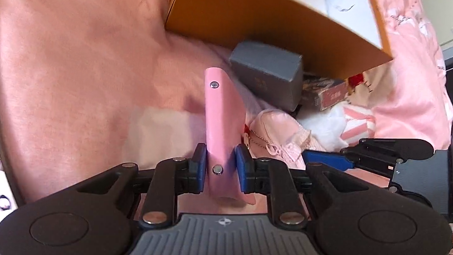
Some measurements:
toward the pink wallet at 221,117, the camera-relative depth direction for the grey box at 267,76: closer
Sliding the grey box at 267,76 over to the pink wallet at 221,117 would move it in the image in this vertical direction: down.
In this shot, the vertical image direction of the pink wallet at 221,117 with respect to the orange box at 273,10 is down.
